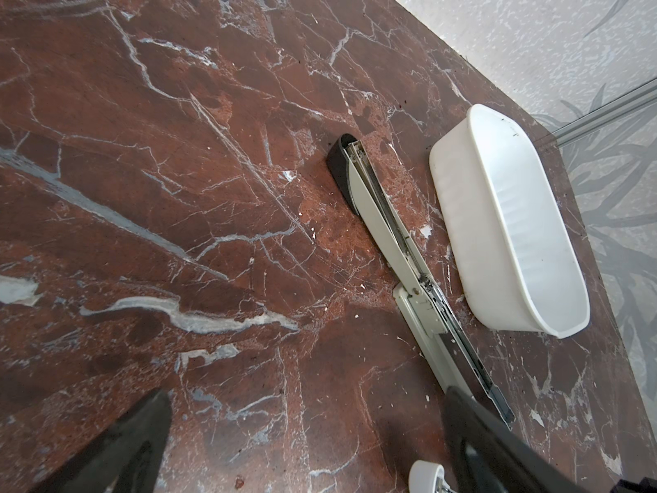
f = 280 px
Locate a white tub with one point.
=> [462, 222]
